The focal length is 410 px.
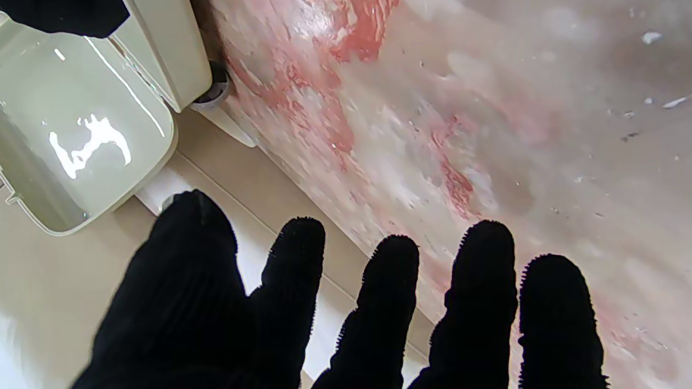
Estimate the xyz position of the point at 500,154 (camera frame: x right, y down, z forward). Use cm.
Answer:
(7.1, -1.8, 20.1)

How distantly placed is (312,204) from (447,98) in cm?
31.6

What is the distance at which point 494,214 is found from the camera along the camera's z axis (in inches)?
9.22

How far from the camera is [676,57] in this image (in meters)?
0.126

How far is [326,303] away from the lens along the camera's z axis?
45.2 cm

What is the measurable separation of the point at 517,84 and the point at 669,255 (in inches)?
3.46

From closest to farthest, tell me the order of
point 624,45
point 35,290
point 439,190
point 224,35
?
point 624,45 < point 439,190 < point 224,35 < point 35,290

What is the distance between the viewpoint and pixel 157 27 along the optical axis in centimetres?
30.2

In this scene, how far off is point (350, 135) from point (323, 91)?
1.45 inches

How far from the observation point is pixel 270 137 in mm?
447

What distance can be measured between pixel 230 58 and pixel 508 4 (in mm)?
294

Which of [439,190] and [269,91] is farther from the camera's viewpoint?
[269,91]

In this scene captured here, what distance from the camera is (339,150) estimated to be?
334 mm

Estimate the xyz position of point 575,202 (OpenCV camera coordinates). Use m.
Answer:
(0.097, 0.004, 0.187)

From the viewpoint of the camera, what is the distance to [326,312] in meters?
0.448

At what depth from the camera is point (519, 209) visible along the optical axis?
8.53 inches

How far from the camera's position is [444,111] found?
0.211 metres

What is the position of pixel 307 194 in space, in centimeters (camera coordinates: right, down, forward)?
(-4.6, 0.1, 47.4)

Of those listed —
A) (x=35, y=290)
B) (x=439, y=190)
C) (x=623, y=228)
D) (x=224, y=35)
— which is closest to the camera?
(x=623, y=228)

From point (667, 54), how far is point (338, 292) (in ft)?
1.231

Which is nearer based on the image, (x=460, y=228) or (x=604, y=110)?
(x=604, y=110)

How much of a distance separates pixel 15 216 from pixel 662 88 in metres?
0.632

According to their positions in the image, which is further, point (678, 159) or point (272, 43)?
point (272, 43)
